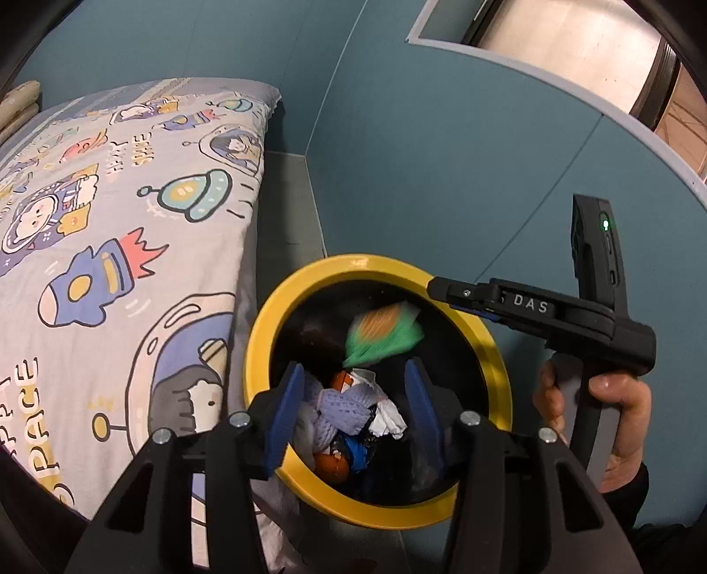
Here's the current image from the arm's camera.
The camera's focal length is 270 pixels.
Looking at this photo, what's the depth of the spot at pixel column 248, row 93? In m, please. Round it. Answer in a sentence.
The estimated depth of the spot at pixel column 248, row 93 from the camera is 0.81 m.
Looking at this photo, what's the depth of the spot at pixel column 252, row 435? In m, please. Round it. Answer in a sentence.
The estimated depth of the spot at pixel column 252, row 435 from the camera is 0.07 m.
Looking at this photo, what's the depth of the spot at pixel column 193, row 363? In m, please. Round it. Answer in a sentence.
The estimated depth of the spot at pixel column 193, row 363 from the camera is 0.22 m.
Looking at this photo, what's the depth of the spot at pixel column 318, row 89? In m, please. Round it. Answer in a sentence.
The estimated depth of the spot at pixel column 318, row 89 from the camera is 1.22 m.
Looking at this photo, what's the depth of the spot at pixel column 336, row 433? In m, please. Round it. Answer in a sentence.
The estimated depth of the spot at pixel column 336, row 433 from the camera is 0.34 m.
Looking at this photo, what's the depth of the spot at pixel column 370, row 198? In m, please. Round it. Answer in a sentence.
The estimated depth of the spot at pixel column 370, row 198 from the camera is 0.76 m.
